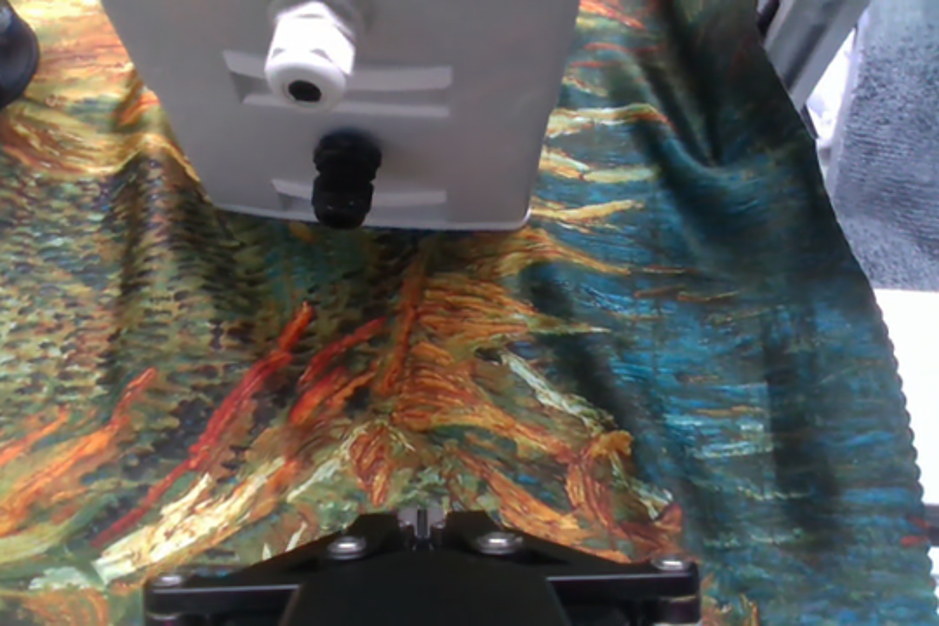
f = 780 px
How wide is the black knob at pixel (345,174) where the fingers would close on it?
2.4 cm
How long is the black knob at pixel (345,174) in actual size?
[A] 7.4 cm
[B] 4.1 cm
B
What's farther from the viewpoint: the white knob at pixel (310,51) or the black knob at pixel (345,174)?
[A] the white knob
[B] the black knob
B
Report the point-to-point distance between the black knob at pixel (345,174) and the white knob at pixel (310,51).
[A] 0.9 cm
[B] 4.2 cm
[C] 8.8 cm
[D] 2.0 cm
C
